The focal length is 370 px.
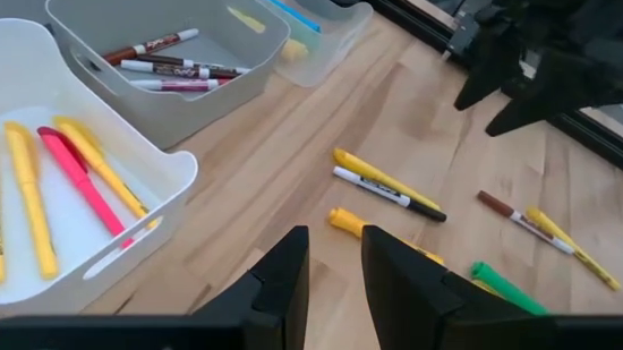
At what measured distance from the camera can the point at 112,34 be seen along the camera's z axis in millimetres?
368

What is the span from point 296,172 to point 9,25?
26.2 cm

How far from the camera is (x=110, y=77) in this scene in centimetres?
28.3

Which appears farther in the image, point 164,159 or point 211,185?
point 211,185

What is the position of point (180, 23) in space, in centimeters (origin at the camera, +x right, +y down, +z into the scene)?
(-15.7, -18.2, 43.7)

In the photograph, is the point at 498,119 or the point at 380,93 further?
the point at 380,93

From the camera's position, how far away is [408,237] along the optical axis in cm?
38.6

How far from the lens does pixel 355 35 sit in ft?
1.946

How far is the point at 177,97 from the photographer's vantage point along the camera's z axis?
0.295m

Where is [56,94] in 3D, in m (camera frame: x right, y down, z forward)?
(-0.222, -0.070, 0.312)

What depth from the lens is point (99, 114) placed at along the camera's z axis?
11.52 inches

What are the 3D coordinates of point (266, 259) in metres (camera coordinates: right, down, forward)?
(-0.010, 0.019, 0.081)

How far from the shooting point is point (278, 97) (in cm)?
44.5

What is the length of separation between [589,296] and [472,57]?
1.383 ft

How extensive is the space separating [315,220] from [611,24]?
0.269m

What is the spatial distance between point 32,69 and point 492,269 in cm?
46.2

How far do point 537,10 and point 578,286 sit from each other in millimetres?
325

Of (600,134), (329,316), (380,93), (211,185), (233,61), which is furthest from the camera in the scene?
(600,134)

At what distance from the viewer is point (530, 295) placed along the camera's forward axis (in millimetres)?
398

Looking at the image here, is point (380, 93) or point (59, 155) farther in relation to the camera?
point (380, 93)

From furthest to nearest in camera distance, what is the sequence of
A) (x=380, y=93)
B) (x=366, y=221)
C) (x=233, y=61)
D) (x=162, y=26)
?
(x=380, y=93)
(x=233, y=61)
(x=162, y=26)
(x=366, y=221)

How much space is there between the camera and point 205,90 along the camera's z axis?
0.402 metres

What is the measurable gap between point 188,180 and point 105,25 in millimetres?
210
